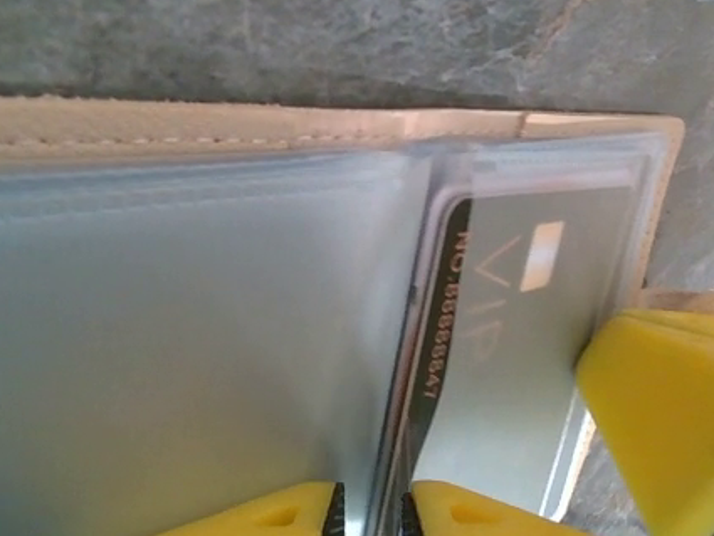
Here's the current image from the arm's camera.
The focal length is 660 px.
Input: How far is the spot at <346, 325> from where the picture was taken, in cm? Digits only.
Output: 8.3
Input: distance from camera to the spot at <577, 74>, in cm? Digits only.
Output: 10.6
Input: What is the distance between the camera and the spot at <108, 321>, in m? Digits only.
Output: 0.063
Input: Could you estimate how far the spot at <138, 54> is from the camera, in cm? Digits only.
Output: 5.9
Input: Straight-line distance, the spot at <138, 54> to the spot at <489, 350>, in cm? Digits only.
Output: 7.2
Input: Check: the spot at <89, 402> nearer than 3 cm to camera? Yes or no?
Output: No
